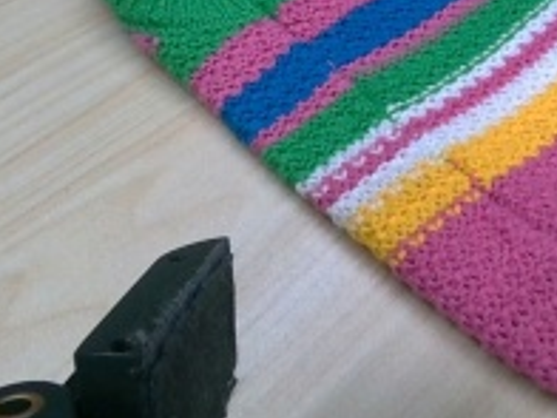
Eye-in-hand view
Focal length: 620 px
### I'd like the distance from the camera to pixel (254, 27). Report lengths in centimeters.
18.1 centimeters, roughly.

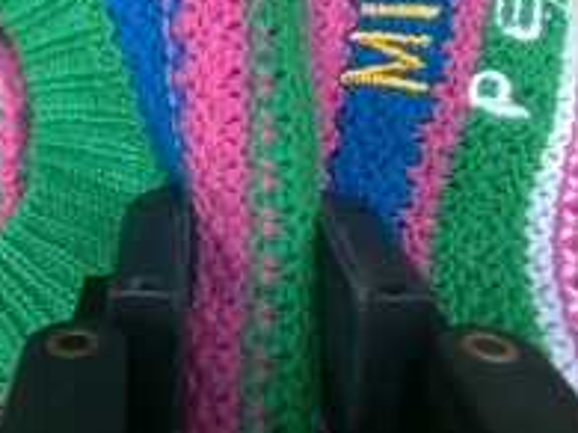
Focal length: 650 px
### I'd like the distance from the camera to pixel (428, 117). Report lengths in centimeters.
9.6 centimeters, roughly.

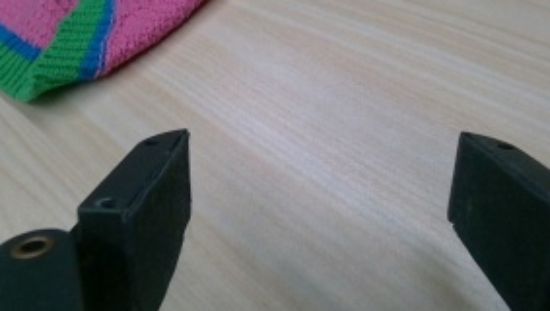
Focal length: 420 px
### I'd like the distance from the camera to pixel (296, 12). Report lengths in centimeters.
17.9 centimeters, roughly.

